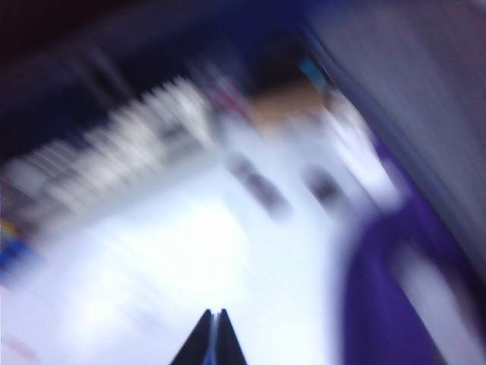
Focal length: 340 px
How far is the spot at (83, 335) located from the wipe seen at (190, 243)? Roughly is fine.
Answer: The spot at (83, 335) and the wipe seen at (190, 243) sit about 13 cm from each other.
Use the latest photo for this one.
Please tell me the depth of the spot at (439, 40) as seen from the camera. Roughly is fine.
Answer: From the look of it, the spot at (439, 40) is 28 cm from the camera.
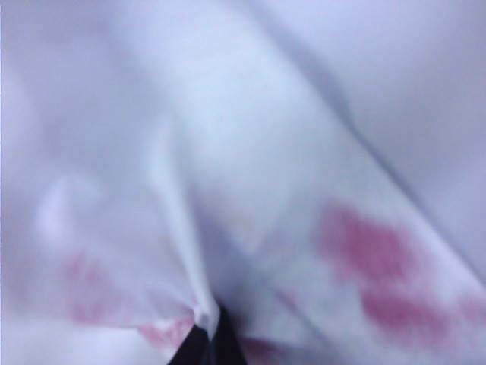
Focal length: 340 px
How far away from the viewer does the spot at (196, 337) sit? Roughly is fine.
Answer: The distance from the camera to the spot at (196, 337) is 8 cm.
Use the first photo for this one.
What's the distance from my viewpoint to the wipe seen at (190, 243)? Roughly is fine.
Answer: From where the picture was taken, the wipe seen at (190, 243) is about 38 cm away.
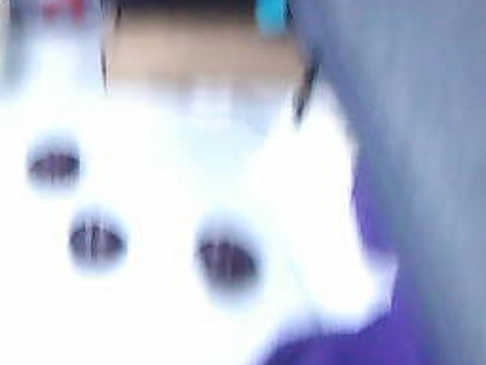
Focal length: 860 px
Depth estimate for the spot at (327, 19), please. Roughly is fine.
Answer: The spot at (327, 19) appears at a camera distance of 37 cm.
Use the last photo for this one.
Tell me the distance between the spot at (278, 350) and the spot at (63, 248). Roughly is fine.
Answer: The spot at (278, 350) and the spot at (63, 248) sit about 14 cm from each other.
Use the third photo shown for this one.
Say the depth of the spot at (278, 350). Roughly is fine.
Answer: The estimated depth of the spot at (278, 350) from the camera is 30 cm.
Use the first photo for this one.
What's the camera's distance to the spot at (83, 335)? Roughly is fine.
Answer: The distance between the lens and the spot at (83, 335) is 34 cm.
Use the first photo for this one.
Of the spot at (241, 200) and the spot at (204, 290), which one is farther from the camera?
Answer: Ranking the spot at (204, 290) and the spot at (241, 200) by depth, the farther comes out as the spot at (241, 200).
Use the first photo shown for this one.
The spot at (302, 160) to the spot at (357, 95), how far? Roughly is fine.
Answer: The distance of the spot at (302, 160) from the spot at (357, 95) is about 13 cm.
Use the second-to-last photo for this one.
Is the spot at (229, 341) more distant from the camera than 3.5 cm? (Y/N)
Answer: Y.
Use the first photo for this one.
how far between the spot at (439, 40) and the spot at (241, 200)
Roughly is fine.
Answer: The distance of the spot at (439, 40) from the spot at (241, 200) is about 24 cm.
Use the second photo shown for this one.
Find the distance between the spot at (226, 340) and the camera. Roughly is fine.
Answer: The spot at (226, 340) has a depth from the camera of 8 cm.
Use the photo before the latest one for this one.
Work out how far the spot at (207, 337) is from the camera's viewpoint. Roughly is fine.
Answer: The spot at (207, 337) lies at roughly 8 cm from the camera.
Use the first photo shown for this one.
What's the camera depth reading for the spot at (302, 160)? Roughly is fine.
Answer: The range from the camera to the spot at (302, 160) is 41 cm.
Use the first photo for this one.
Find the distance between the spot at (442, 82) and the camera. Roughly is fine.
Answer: The picture puts the spot at (442, 82) at a depth of 25 cm.
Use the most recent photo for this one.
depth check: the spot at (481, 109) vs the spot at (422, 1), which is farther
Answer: When the spot at (481, 109) and the spot at (422, 1) are compared by camera distance, the farther is the spot at (422, 1).
